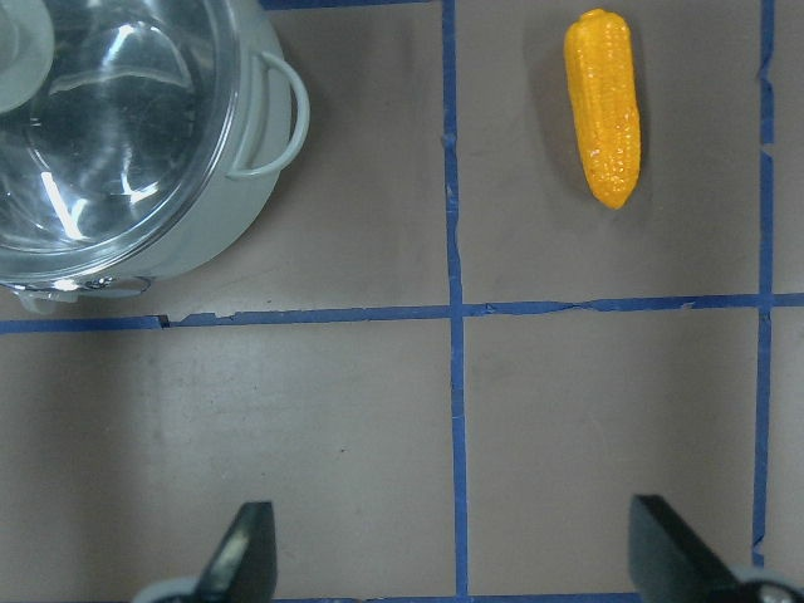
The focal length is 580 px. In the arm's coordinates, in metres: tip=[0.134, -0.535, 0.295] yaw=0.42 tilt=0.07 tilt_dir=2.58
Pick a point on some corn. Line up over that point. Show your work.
Corn: pixel (598, 59)
Spot straight below the gripper: (437, 362)
Gap right in the picture ≈ 0.115 m
Gap up in the picture ≈ 0.215 m
Picture right, in the arm's axes = (cos(yaw), sin(yaw)) = (cos(0.42), sin(0.42)) = (0.913, 0.408)
Picture up, in the arm's axes = (-sin(yaw), cos(yaw)) = (-0.408, 0.913)
Move = gap right × picture right + gap up × picture up = 0.115 × (0.913, 0.408) + 0.215 × (-0.408, 0.913) = (0.017, 0.243) m
New position = tip + move = (0.134, -0.535) + (0.017, 0.243) = (0.151, -0.292) m
Length of the move = √(0.017² + 0.243²) = 0.244 m
Lined up already (within 0.02 m)? 0.244 ≥ 0.02, so no
